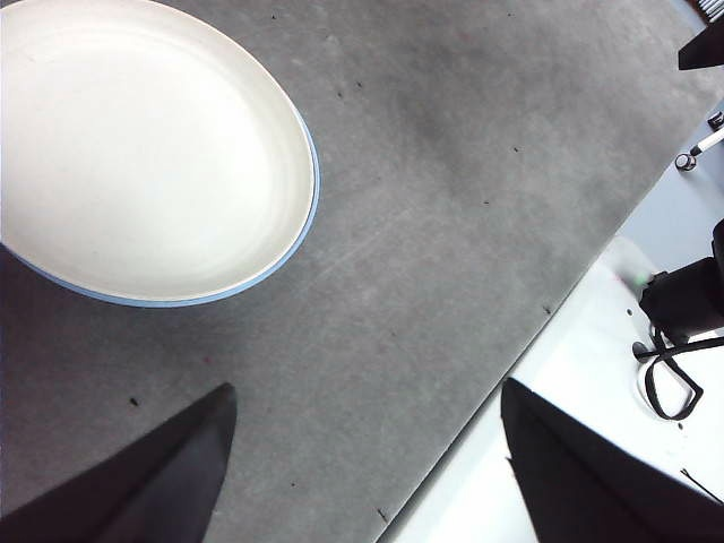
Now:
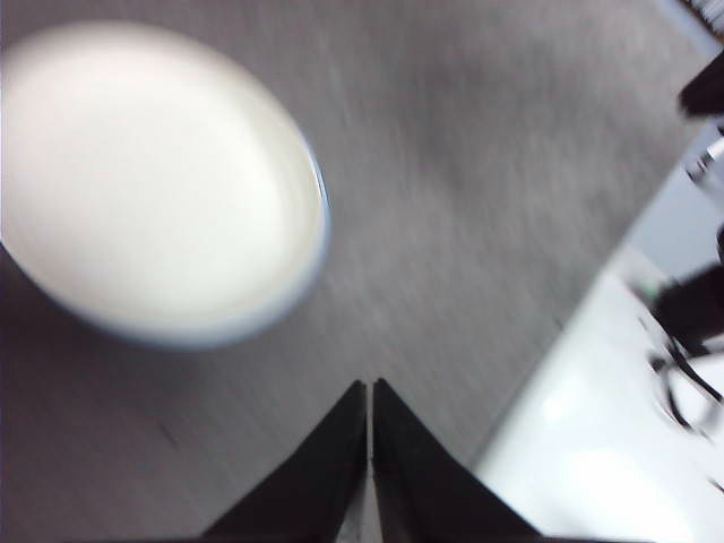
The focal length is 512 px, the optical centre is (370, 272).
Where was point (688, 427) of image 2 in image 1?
[665, 418]
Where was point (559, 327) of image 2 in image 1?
[548, 314]
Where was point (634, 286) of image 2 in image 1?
[624, 277]
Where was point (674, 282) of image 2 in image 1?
[663, 272]
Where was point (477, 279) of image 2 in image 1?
[469, 263]
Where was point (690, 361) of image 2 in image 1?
[673, 352]
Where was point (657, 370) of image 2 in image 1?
[641, 361]
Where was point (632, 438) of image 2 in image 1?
[613, 426]
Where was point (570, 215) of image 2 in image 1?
[565, 203]
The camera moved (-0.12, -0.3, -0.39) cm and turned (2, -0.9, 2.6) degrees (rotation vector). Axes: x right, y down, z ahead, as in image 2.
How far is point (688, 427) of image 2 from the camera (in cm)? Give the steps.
Match in image 1: (665, 418)
Lens distortion: small
With the camera's turn undone = (665, 418) rotated by (-2, 0.9, -2.6) degrees = (686, 425)
Parallax in x = 686 - 688 = -2 px, too small to triangulate
Estimated depth ≈ 44.7 cm
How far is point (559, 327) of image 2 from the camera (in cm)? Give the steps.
Match in image 1: (548, 314)
Lens distortion: small
With the camera's turn undone = (548, 314) rotated by (-2, 0.9, -2.6) degrees = (560, 324)
Parallax in y = 324 - 327 = -3 px, too small to triangulate
Estimated depth ≈ 44.1 cm
